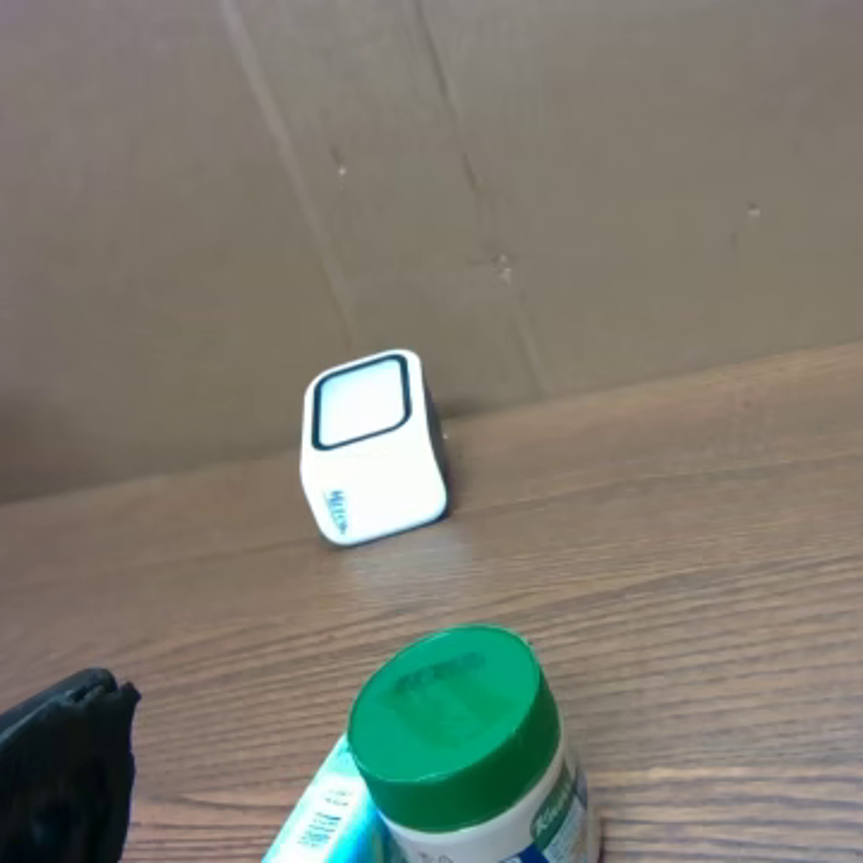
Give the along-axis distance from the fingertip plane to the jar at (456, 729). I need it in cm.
About 10.6 centimetres.
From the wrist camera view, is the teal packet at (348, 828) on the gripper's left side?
Yes.
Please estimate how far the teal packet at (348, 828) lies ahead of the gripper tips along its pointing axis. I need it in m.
About 0.109 metres.
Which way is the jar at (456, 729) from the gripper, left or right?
Left.
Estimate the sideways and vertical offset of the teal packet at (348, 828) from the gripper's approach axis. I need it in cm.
Left: 6.6 centimetres, down: 16.0 centimetres.
